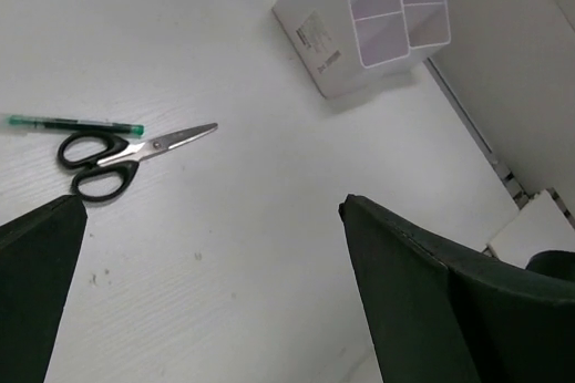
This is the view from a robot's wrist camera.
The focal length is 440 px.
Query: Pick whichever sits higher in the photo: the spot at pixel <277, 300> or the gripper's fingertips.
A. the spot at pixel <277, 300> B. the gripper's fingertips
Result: B
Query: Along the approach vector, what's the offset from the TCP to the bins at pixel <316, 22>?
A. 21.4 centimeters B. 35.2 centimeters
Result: B
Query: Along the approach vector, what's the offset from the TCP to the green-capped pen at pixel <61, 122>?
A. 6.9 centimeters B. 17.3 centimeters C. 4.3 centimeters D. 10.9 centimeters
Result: B
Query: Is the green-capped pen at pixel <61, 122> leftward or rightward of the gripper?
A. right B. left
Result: B
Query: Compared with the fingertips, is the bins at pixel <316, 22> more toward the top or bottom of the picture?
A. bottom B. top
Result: B
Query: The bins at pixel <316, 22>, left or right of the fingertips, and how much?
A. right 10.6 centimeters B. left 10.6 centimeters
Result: A
